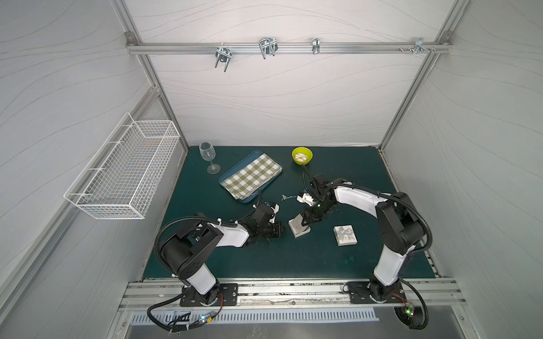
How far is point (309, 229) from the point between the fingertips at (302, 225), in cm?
3.8
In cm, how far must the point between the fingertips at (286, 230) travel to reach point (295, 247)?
8.0
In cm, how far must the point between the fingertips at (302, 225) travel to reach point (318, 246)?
10.8
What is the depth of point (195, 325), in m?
0.68
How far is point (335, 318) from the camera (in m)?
0.72
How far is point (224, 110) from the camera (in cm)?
105.4
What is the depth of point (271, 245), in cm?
86.7
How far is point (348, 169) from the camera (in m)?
1.16
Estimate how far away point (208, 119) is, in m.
1.11
